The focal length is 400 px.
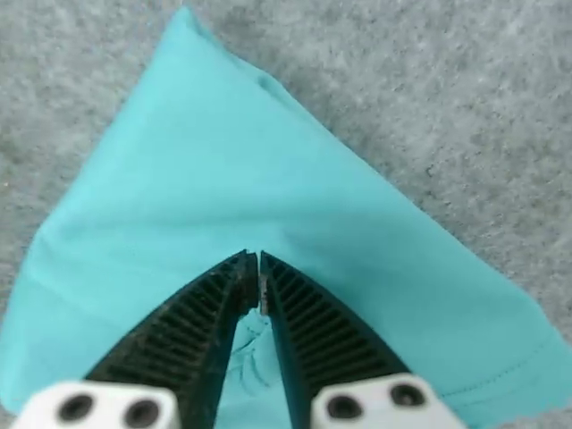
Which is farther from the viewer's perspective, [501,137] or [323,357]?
[501,137]

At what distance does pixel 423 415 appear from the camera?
0.07 m

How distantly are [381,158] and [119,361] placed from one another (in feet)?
0.33

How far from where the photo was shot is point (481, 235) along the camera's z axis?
15.3 cm

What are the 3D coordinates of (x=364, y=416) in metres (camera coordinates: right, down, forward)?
(0.015, 0.036, 0.071)

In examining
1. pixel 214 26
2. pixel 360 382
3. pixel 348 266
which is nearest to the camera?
pixel 360 382

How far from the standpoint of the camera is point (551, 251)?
0.16m

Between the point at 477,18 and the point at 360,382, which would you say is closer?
the point at 360,382

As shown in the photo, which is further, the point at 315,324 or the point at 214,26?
the point at 214,26

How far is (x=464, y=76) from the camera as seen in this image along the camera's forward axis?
131 mm

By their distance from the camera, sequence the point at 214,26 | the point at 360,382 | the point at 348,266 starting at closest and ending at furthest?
the point at 360,382 → the point at 214,26 → the point at 348,266

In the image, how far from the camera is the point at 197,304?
10.4 cm

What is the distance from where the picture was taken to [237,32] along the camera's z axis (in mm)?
125

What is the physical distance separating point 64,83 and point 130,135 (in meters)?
0.03

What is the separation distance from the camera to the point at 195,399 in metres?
0.08

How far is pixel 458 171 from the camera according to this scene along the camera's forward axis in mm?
143

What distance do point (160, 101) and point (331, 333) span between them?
0.280ft

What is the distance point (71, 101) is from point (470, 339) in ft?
0.53

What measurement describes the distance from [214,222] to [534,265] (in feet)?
0.41

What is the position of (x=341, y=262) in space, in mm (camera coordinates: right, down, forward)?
(22, 19, 146)

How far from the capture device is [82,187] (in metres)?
0.14

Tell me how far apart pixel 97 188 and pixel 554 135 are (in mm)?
154

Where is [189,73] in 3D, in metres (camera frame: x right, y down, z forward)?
(-0.027, -0.041, 0.123)
